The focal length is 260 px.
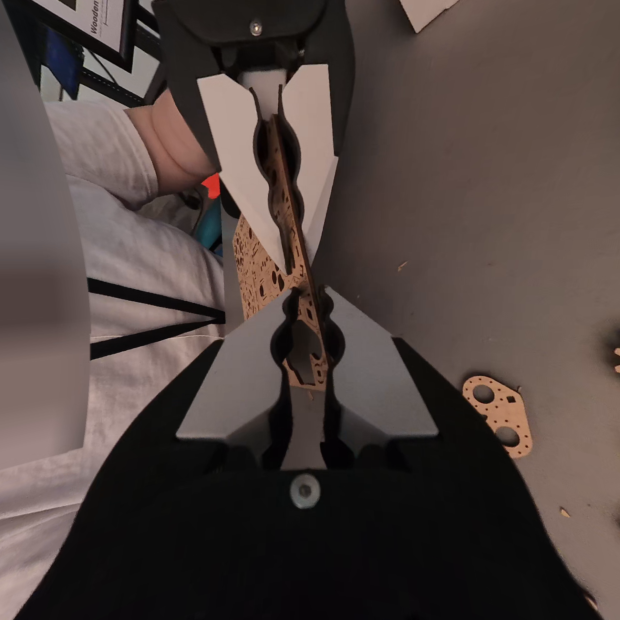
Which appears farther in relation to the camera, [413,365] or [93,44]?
[93,44]

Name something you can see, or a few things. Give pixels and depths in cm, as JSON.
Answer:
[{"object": "perforated wooden plate", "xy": [496, 414], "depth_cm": 13.9}, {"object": "sheet", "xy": [258, 275], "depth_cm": 22.2}]

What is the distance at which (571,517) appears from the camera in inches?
4.76

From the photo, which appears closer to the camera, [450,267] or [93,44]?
[450,267]

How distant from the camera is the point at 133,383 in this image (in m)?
0.27

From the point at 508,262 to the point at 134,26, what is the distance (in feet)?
2.84

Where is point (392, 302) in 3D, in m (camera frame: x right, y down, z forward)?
(0.059, -0.005, 0.185)

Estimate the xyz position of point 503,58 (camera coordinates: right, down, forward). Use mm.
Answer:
(107, -139, 144)

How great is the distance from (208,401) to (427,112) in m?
0.21

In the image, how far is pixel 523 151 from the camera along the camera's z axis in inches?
5.37

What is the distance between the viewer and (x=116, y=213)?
302 mm

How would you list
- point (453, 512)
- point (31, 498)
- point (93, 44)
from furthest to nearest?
point (93, 44) > point (31, 498) > point (453, 512)

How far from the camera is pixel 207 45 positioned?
12.1 centimetres

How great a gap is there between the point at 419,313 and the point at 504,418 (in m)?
0.07

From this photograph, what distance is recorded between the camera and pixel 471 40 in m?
0.15

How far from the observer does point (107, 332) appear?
261 mm

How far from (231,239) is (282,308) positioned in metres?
0.27

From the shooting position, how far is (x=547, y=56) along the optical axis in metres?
0.13
